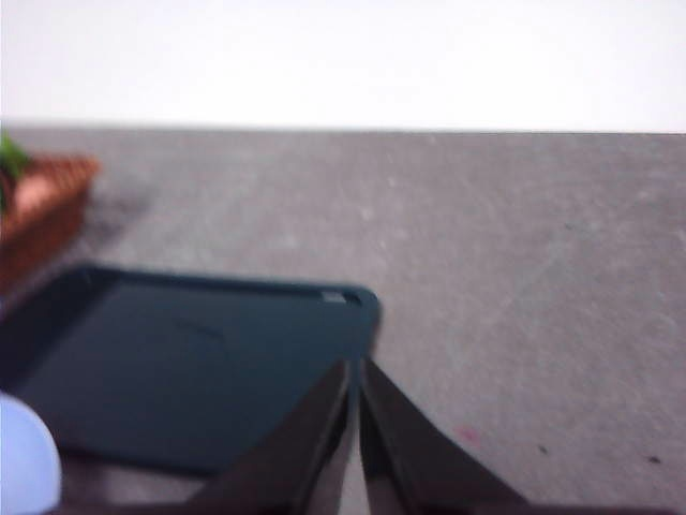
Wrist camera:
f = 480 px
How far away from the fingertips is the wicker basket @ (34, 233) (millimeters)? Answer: ~386 millimetres
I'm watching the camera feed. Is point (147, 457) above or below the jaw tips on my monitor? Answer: below
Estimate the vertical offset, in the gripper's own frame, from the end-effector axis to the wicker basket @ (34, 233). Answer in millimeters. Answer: down 56 millimetres
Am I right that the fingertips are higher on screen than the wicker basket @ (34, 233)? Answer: no
